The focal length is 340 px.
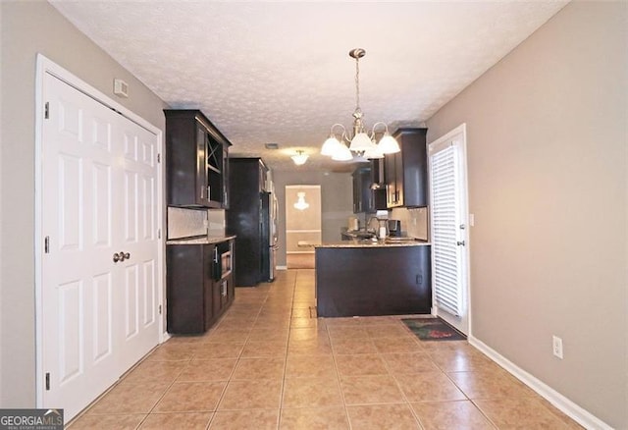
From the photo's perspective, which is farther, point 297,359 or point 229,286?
point 229,286

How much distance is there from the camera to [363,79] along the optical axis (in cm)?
304

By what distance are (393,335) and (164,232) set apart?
2680 millimetres

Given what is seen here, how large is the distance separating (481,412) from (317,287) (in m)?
2.46

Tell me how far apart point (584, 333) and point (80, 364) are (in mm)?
3137

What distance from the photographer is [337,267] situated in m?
4.35

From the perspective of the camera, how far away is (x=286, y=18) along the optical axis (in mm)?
2127

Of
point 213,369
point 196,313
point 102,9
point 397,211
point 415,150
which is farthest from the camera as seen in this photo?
point 397,211

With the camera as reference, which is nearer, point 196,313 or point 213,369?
point 213,369

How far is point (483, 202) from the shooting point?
307 centimetres

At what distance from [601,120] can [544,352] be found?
1.54m

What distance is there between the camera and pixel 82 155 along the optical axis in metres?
2.24

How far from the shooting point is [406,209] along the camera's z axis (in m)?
5.38

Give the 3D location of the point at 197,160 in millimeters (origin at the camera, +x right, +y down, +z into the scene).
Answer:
(-1287, -603, 3723)

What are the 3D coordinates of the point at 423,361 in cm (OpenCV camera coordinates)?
(95, 127, 292)

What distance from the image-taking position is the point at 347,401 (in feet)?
7.51

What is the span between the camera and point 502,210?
277cm

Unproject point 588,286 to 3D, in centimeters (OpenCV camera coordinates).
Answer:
(158, 41, 194)

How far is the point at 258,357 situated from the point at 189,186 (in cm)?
193

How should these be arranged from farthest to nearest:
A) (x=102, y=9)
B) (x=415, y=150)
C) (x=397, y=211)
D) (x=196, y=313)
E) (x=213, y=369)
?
(x=397, y=211)
(x=415, y=150)
(x=196, y=313)
(x=213, y=369)
(x=102, y=9)

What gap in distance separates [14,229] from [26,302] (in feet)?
1.31

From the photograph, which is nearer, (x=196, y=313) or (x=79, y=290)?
(x=79, y=290)

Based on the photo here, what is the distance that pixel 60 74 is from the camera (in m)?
2.02
